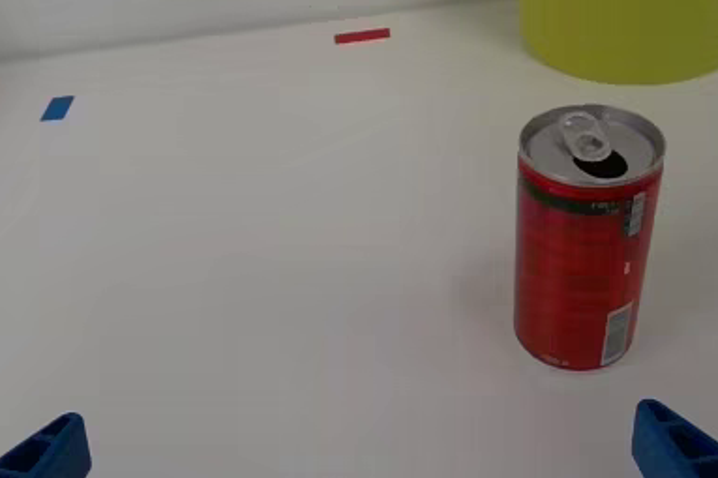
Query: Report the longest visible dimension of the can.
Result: 10.9cm.
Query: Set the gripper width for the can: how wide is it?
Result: 4.9cm.
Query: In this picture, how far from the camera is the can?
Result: 26.6cm.
